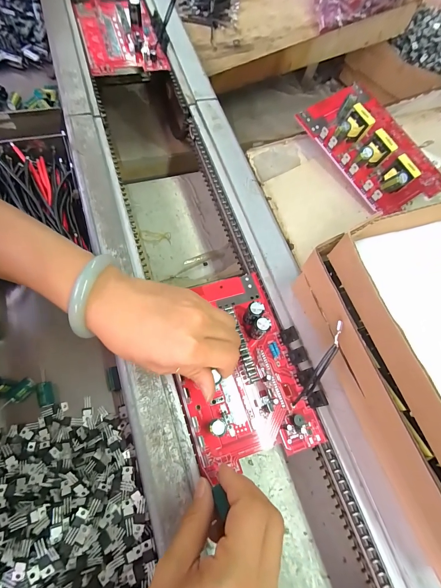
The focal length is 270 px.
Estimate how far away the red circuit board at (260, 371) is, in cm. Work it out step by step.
Endpoints: (233, 276), (290, 456)
True size ≈ 19.7 cm
Size in the image = √((290 − 233)² + (456 − 276)²) = 189 px
Distance = focal length × true size ÷ size in the image = 270 × 19.7 ÷ 189 = 28.1 cm
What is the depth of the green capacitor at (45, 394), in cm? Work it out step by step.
Endpoints: (45, 381), (45, 408)
True size ≈ 3.0 cm
Size in the image = 408 − 381 = 27 px
Distance = focal length × true size ÷ size in the image = 270 × 3.0 ÷ 27 = 30.0 cm
